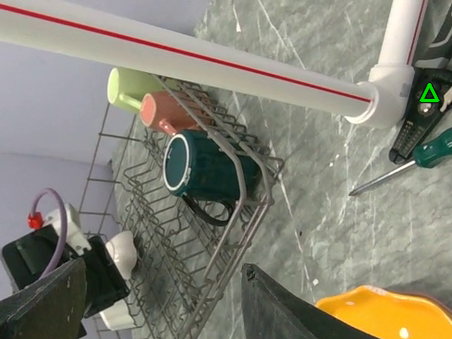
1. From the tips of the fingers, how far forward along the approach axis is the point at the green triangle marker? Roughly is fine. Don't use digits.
twenty centimetres
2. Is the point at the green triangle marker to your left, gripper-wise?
no
